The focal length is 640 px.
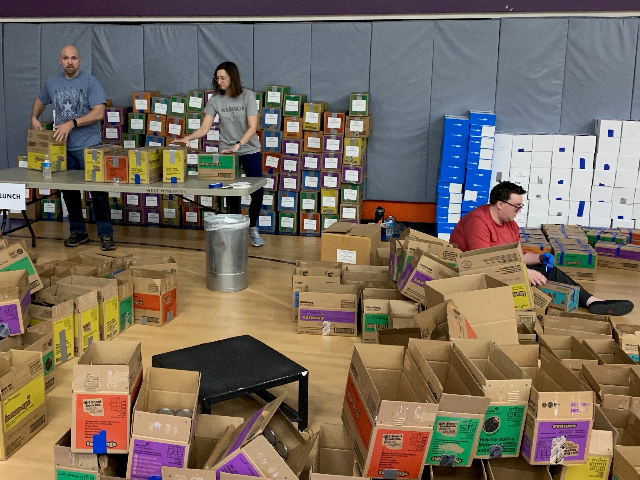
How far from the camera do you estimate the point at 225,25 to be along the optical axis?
6811 mm

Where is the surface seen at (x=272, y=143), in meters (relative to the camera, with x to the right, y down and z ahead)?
(-0.51, -1.03, 6.68)

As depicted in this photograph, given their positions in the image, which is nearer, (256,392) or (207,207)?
(256,392)

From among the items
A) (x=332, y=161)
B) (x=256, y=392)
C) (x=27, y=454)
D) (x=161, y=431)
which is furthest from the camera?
(x=332, y=161)

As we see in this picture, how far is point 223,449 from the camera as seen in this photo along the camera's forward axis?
2.36 meters

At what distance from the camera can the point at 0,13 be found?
716 cm

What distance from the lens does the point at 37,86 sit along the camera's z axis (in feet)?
23.4

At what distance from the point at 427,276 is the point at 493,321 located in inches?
28.1

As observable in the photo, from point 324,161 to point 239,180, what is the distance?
61.6 inches

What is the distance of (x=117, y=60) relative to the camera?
278 inches

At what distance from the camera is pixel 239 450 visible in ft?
7.16

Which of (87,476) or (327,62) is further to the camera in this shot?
(327,62)

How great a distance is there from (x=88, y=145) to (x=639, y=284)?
193 inches

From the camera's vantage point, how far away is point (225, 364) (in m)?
2.92

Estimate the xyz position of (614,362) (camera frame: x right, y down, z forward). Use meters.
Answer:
(1.33, 0.55, 3.04)

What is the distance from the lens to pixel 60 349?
3474 mm

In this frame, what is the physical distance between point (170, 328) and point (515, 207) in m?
2.31

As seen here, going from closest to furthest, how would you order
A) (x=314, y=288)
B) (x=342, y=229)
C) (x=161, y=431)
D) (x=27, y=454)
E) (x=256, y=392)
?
(x=161, y=431) → (x=27, y=454) → (x=256, y=392) → (x=314, y=288) → (x=342, y=229)

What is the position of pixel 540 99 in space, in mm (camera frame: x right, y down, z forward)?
(2261, -1451, 6650)

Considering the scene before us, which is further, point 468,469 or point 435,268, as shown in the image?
point 435,268

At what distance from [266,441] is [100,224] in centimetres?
406

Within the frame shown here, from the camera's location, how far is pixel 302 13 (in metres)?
6.81

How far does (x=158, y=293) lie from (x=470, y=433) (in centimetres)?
243
